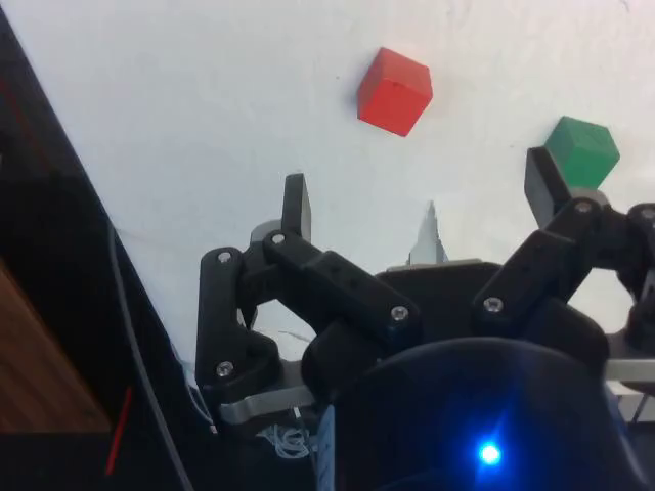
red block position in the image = <394, 91>
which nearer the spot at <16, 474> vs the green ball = not visible
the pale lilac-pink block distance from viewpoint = not in frame
